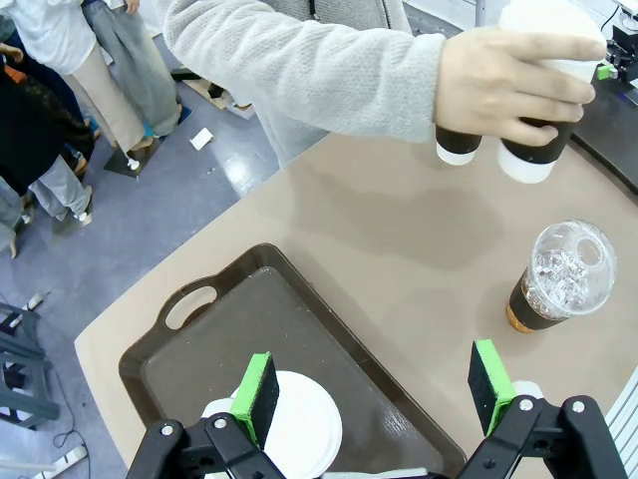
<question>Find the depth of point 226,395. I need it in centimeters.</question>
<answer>Its depth is about 41.9 centimeters.</answer>
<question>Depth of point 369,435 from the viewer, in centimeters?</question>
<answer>Close to 37.4 centimeters.</answer>
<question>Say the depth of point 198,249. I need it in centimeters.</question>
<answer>Maybe 52.3 centimeters.</answer>
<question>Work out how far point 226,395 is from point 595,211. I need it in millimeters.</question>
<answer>Roughly 588 millimeters.</answer>
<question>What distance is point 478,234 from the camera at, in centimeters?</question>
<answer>Close to 45.6 centimeters.</answer>
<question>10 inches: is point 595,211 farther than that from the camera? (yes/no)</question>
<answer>yes</answer>
